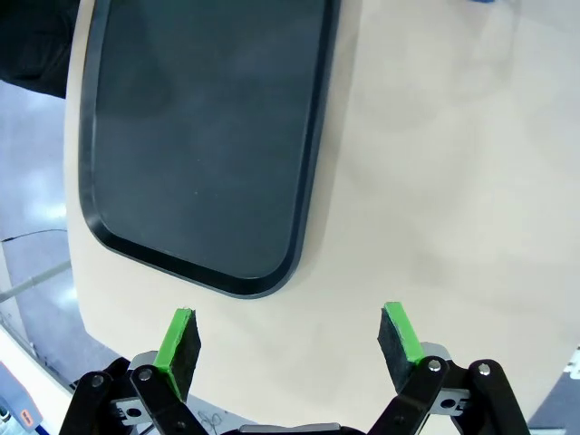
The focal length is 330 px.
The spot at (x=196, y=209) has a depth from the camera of 28.3 centimetres.
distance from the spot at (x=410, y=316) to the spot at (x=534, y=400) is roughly 17.6 centimetres
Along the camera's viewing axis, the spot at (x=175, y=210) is 29.1 centimetres out.
